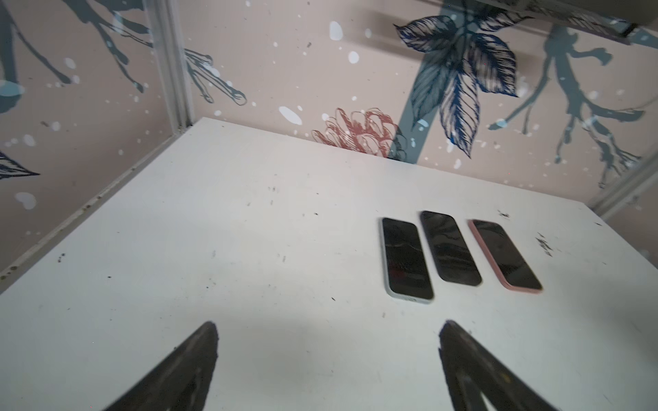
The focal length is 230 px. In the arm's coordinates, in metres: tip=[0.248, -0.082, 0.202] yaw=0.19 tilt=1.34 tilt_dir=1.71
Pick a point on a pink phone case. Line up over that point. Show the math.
Pink phone case: at (508, 286)
Where the gripper would land: below the image
Offset right in the image ≈ 0.356 m
Offset up in the image ≈ 0.168 m
Image right, in the arm's axes = (cos(yaw), sin(yaw)) = (cos(0.19), sin(0.19)) = (0.982, 0.189)
Image up, in the arm's axes = (-sin(yaw), cos(yaw)) = (-0.189, 0.982)
Move = offset right * image right + offset up * image up = 0.356 * (0.982, 0.189) + 0.168 * (-0.189, 0.982) = (0.318, 0.232) m
Goal = tip + move = (0.248, -0.082) + (0.318, 0.232) = (0.566, 0.150) m
Length of the move = sqrt(0.318^2 + 0.232^2) = 0.394 m
Lined up to begin with (within 0.02 m)? 0.394 >= 0.02, so no
